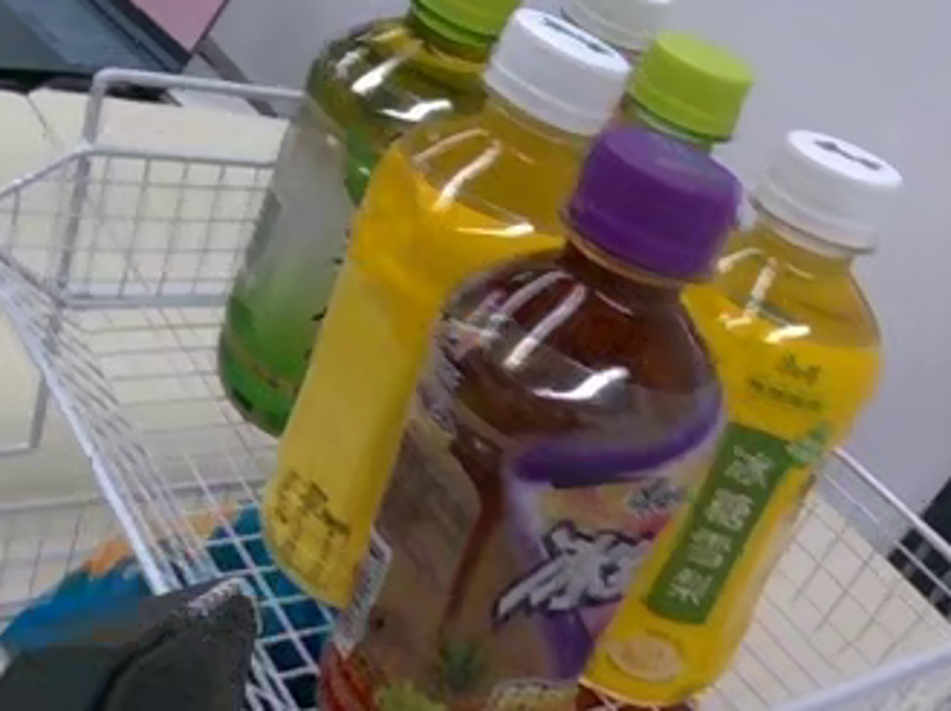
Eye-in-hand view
Q: Would the claim that the white cap at [550, 70] is smaller than the purple-capped bottle at [565, 423] be incorrect for the real objects?
A: no
Q: To centre the green cap at [692, 85] by extending the frame, which side should I extend, right or left?
A: right
Q: If objects in the photo were listed from top to bottom, which of the white cap at [550, 70] or the purple-capped bottle at [565, 423] would come earlier?
A: the white cap
Q: Held at the same distance in front of a wrist camera, which would block less of the view, the purple-capped bottle at [565, 423] or the white cap at [550, 70]?
A: the white cap
Q: Reading the photo row by row from the bottom, which of the white cap at [550, 70] or the purple-capped bottle at [565, 423] would you reach first?
A: the purple-capped bottle
